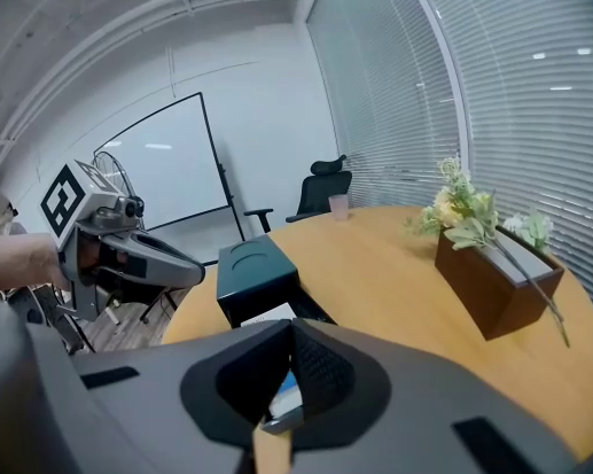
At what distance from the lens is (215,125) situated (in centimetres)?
133.6

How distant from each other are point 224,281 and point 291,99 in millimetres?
1698

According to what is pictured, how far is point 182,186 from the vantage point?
1.159 meters

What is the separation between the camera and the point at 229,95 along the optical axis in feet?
4.161

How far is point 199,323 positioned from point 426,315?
411 mm

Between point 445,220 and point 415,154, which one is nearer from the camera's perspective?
point 445,220

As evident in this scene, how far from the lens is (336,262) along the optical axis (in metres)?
0.426

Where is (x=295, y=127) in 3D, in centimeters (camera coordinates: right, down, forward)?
(-0.4, -99.7, 142.9)

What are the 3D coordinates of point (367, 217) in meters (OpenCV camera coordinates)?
(0.288, -0.078, 0.673)

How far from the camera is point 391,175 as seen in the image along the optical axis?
2.982 ft

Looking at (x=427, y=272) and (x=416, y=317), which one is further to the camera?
(x=427, y=272)

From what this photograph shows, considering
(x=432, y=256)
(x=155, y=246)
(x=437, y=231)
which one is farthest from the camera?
(x=432, y=256)

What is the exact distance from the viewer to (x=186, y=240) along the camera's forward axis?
159.8 centimetres

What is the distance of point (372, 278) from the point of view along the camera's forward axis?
1.118 feet

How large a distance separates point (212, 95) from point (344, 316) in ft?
6.367

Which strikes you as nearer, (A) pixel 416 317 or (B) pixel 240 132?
(A) pixel 416 317

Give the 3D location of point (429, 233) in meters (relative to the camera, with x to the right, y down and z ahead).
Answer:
(0.275, -0.007, 0.310)

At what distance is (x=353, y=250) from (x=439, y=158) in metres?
0.593

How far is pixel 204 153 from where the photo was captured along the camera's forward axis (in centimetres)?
110.0

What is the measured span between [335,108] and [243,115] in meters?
0.814

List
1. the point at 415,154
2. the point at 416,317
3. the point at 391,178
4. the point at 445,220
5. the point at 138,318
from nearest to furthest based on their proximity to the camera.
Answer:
the point at 416,317 < the point at 445,220 < the point at 415,154 < the point at 391,178 < the point at 138,318

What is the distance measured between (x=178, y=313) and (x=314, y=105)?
179.3 cm

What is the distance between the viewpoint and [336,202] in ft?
2.208
